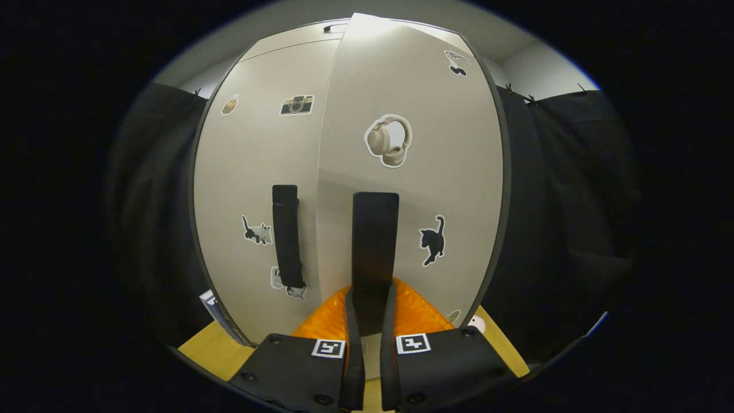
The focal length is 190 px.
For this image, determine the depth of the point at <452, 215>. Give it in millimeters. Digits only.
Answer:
153
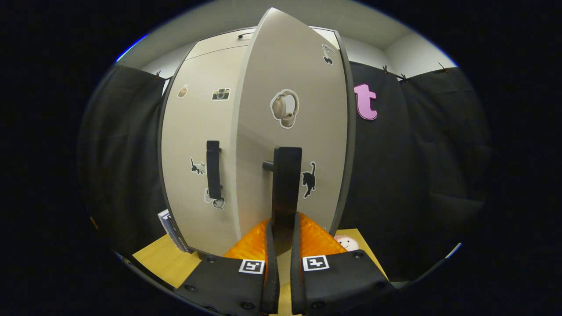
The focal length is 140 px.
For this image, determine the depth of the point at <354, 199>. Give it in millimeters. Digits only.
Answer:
457
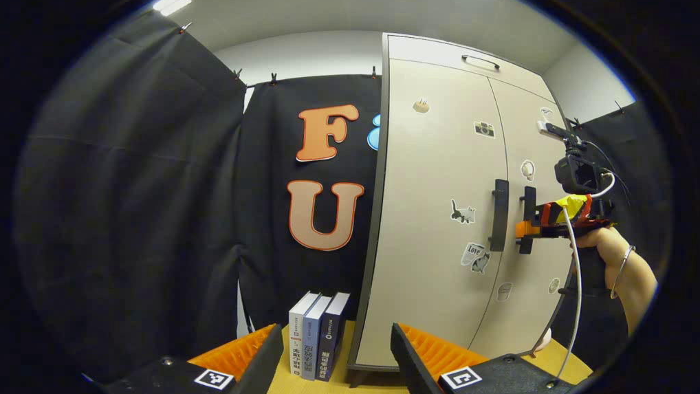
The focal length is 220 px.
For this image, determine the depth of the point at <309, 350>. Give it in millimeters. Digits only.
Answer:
383
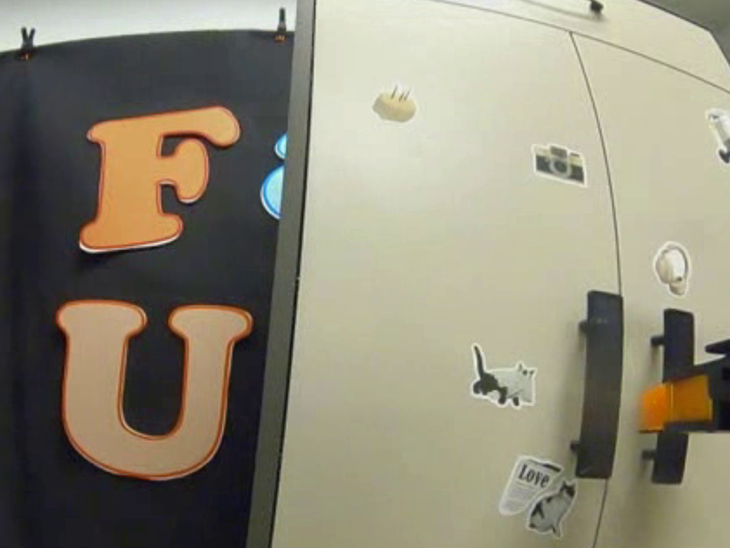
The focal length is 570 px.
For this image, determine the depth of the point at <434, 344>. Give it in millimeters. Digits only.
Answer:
391
